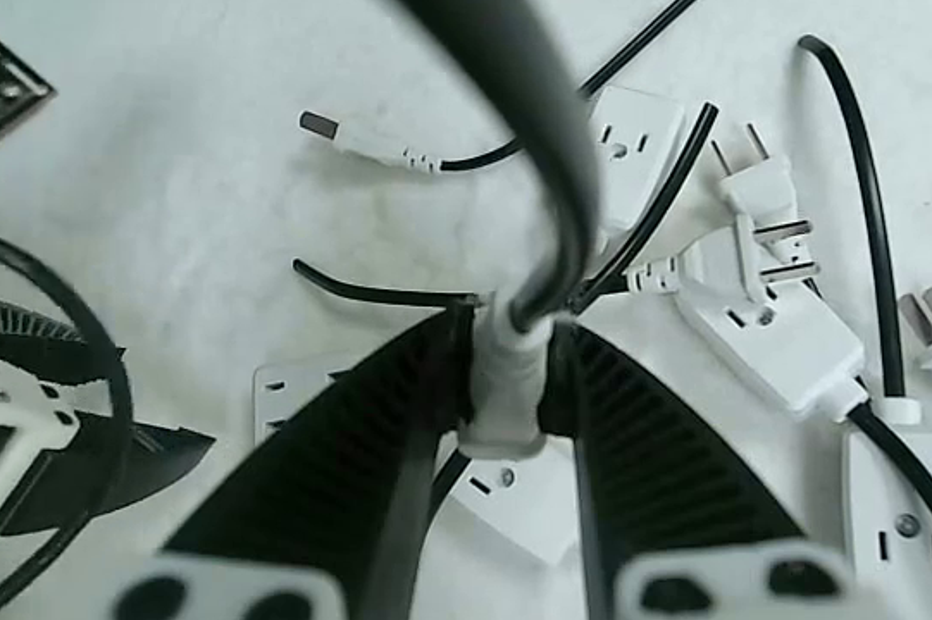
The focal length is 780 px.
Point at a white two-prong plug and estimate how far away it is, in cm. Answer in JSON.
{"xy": [502, 402], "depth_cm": 12.6}
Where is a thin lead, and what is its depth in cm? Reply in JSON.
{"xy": [348, 135], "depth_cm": 28.3}
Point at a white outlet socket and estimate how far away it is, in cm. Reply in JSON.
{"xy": [515, 493], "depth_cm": 22.3}
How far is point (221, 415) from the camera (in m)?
0.28
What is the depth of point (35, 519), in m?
0.18
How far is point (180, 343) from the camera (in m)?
0.29
